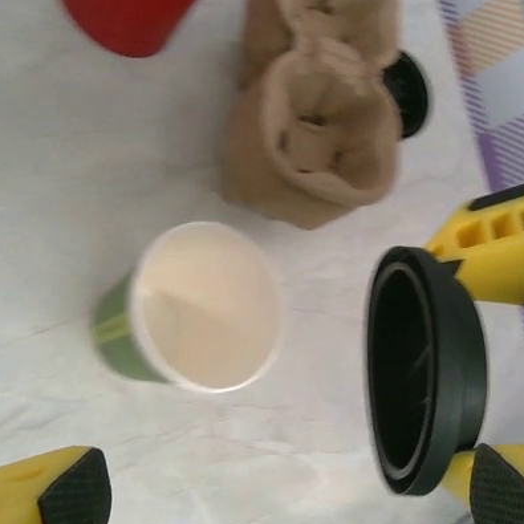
Is the cup at <191, 321> sitting left or right of the fingertips? Answer in JSON. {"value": "left"}
Straight-line distance, gripper fingertips to the black lid at <409, 388> (mm)? Answer in JSON. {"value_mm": 112}
If the end effector travels 500 mm straight along where it's pointed, does it stop short of the cup at <191, 321>? Answer in JSON. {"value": false}
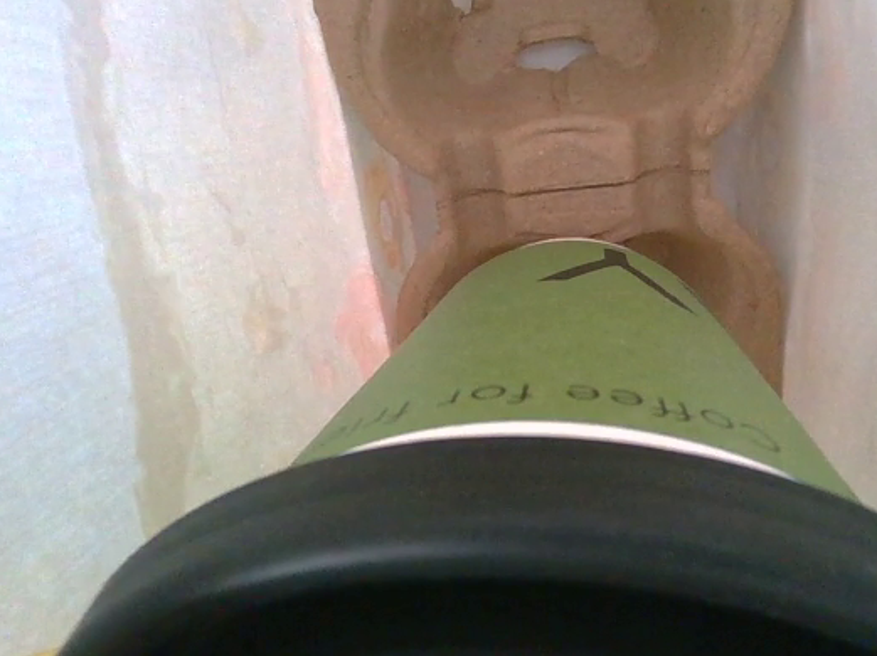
Straight-line distance, gripper fingertips to the black lid (mm)? Answer in JSON. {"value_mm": 49}
